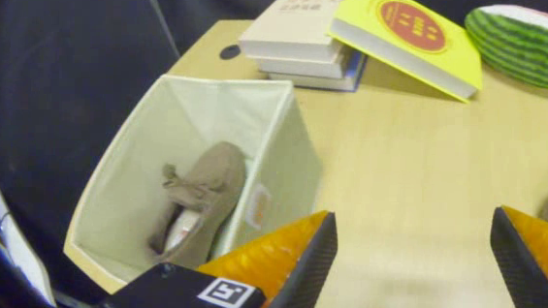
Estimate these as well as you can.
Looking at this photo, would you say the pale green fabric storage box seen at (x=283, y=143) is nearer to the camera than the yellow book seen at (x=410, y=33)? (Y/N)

Y

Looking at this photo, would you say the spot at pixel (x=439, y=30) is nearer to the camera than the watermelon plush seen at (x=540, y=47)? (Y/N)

N

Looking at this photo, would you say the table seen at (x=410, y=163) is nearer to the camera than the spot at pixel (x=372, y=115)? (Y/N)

Y

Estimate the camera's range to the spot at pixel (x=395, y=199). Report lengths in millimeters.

360

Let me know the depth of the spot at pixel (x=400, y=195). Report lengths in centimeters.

36.1

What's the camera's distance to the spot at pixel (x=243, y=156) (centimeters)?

42.6

